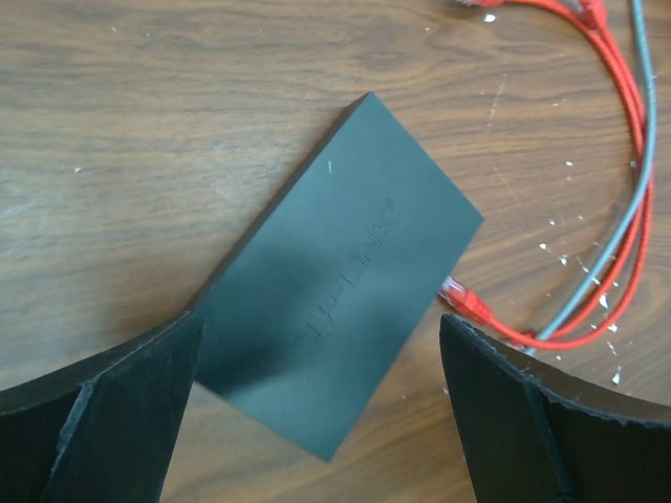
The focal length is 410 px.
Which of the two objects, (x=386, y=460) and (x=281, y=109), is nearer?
(x=281, y=109)

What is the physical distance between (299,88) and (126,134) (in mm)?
87

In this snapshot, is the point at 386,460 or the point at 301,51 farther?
the point at 386,460

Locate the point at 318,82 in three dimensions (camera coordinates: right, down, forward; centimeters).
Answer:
(-1.3, -9.2, 21.7)

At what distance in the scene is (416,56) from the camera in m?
0.24

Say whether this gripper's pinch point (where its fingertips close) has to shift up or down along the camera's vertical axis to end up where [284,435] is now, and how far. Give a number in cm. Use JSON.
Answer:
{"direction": "down", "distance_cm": 6.0}

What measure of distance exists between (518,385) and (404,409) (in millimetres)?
176

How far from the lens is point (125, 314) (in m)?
0.18

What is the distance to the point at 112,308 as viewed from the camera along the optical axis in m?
0.18

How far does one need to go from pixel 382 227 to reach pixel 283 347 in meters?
0.08

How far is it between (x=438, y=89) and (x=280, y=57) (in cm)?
10.1

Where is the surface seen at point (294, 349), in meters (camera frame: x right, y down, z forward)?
(-0.023, 0.044, 0.191)

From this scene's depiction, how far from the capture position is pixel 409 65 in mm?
241

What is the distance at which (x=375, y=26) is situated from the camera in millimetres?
231

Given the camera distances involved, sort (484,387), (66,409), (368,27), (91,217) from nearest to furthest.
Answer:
(66,409)
(484,387)
(91,217)
(368,27)

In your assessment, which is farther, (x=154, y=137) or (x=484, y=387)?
(x=154, y=137)

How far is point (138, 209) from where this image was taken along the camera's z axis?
0.601ft

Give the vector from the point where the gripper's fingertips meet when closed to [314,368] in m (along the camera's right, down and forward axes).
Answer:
(-0.005, 0.030, 0.047)

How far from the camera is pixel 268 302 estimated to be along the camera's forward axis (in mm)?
185

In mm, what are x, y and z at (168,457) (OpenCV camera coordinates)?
(-51, 60, 119)

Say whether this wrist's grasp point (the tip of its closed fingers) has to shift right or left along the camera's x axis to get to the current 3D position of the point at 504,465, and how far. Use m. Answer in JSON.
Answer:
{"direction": "right", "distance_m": 0.045}

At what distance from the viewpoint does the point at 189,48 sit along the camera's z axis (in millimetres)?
190

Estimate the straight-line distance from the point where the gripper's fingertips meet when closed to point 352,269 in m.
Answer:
0.06

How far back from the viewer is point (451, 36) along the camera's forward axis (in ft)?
0.83

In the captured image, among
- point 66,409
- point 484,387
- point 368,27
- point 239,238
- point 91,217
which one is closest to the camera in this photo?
point 66,409

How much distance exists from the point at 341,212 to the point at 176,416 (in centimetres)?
11.4

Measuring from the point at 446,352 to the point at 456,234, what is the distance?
0.340 ft
